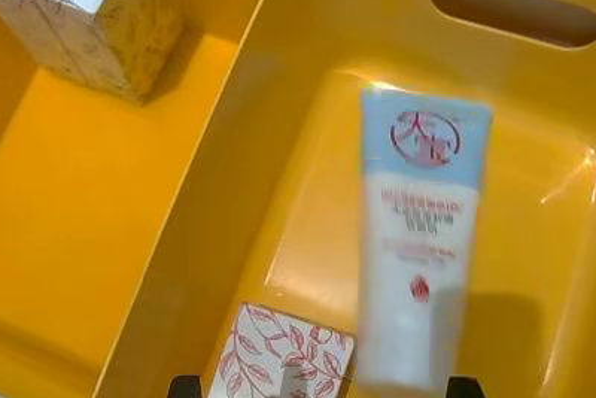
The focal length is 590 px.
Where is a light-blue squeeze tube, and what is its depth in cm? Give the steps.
Position in the image: (419, 239)
Edges: (421, 396), (427, 95)
Apparent size = sqrt((427 - 421)^2 + (396 - 95)^2) = 301 px
Real size: about 14.0 cm
Distance = focal length * real size / apparent size = 590 * 14.0 / 301 = 27.4 cm
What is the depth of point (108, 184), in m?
0.361
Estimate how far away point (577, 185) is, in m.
0.331
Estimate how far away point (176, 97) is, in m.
0.364
